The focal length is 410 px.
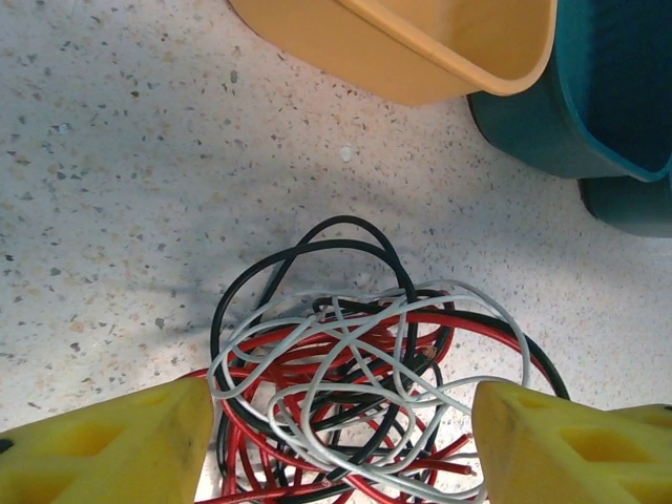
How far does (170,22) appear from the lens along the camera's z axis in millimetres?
157

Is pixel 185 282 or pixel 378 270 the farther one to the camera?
pixel 378 270

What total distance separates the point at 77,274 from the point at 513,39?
0.223m

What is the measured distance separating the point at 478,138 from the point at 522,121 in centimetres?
3.7

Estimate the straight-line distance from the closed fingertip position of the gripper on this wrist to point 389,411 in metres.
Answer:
0.051

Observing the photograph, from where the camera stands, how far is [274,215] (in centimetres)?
18.2

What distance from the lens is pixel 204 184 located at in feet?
0.540

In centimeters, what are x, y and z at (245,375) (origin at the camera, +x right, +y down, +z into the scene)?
(-3.3, 4.5, 14.9)

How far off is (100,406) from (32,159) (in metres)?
0.099

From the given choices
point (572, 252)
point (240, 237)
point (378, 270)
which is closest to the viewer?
point (240, 237)

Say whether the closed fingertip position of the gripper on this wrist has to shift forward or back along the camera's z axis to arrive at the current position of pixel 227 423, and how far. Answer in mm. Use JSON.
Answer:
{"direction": "forward", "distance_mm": 72}

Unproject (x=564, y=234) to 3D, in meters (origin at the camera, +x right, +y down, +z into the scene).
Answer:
(0.188, -0.014, 0.334)

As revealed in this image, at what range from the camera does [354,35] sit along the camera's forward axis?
0.149 meters

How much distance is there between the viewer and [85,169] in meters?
0.140

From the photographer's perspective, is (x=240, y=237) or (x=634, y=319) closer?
(x=240, y=237)

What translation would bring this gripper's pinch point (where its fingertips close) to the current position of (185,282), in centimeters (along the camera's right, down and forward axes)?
(-6.0, -2.2, 6.7)

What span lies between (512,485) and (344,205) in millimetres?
150

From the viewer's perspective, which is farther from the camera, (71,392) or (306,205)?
(306,205)

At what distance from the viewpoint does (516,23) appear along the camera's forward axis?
0.207 meters

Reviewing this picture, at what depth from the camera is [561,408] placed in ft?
0.245

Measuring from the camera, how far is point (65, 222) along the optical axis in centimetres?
13.7

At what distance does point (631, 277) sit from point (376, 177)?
1.144 feet

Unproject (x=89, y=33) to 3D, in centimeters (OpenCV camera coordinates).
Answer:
(-8.6, -7.6, 14.2)

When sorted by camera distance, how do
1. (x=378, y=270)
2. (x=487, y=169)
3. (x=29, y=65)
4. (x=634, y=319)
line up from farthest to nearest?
(x=634, y=319)
(x=487, y=169)
(x=378, y=270)
(x=29, y=65)

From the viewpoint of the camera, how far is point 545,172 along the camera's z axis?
0.318 m

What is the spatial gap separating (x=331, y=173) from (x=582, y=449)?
0.155m

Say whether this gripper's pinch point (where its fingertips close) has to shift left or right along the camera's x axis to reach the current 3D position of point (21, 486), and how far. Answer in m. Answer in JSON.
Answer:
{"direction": "left", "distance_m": 0.046}
